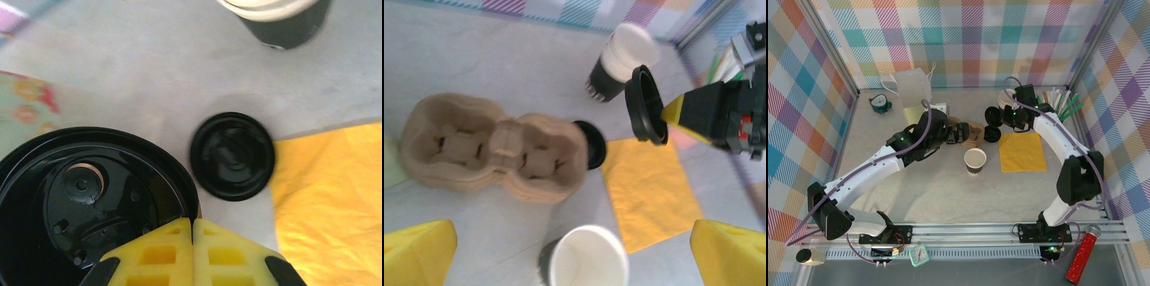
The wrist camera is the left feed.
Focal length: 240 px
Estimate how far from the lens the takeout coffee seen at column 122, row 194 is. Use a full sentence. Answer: Measured from the camera, the takeout coffee seen at column 122, row 194 is 0.103 m away.
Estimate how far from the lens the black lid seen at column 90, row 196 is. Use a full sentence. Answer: Measured from the camera, the black lid seen at column 90, row 196 is 0.102 m away.
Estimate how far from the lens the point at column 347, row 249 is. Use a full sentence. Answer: Measured from the camera, the point at column 347, row 249 is 0.204 m away.
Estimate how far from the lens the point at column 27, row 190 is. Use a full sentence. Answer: Measured from the camera, the point at column 27, row 190 is 0.096 m away.
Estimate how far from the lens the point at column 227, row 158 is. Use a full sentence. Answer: Measured from the camera, the point at column 227, row 158 is 0.251 m away.
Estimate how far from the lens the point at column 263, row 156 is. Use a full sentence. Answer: Measured from the camera, the point at column 263, row 156 is 0.229 m away.
